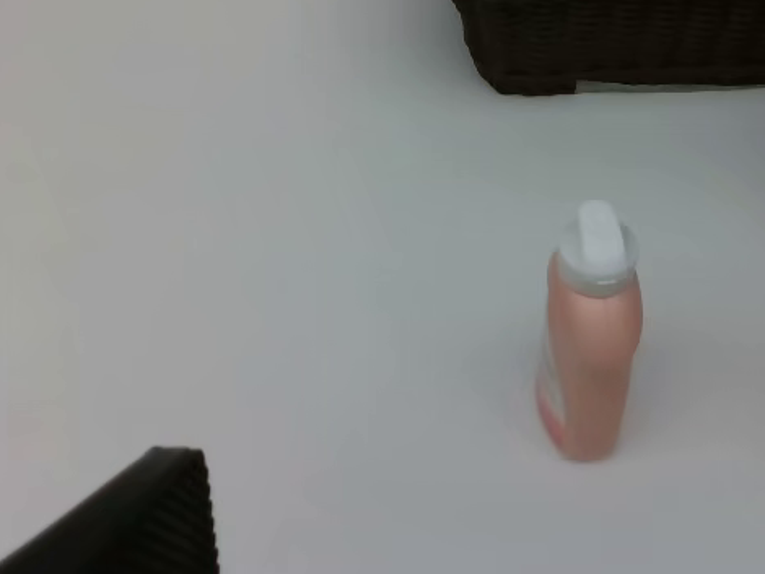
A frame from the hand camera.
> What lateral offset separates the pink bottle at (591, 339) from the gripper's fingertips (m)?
right 0.03 m
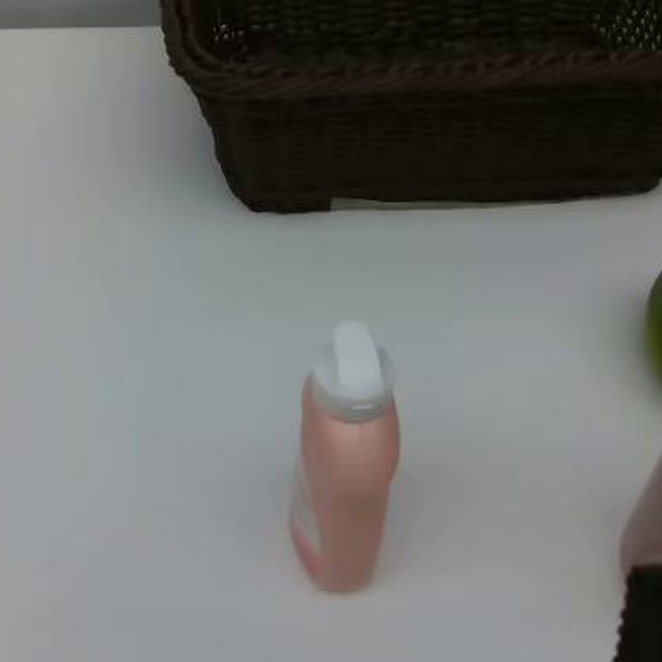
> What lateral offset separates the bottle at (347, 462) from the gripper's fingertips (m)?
right 0.03 m
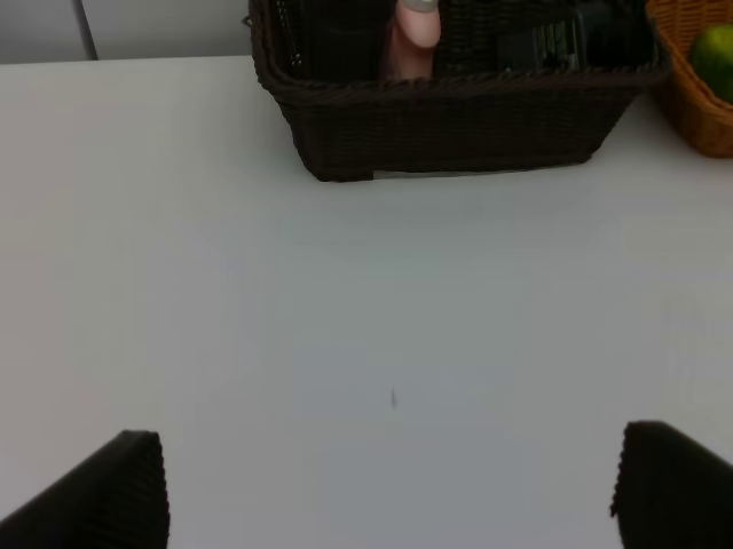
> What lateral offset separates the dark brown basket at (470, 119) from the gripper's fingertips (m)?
right 0.07 m
